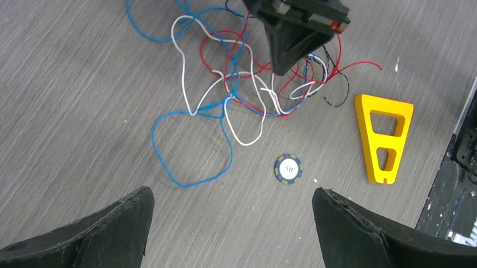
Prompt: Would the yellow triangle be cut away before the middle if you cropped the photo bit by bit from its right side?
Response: yes

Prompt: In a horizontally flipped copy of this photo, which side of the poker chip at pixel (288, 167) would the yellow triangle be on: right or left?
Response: left

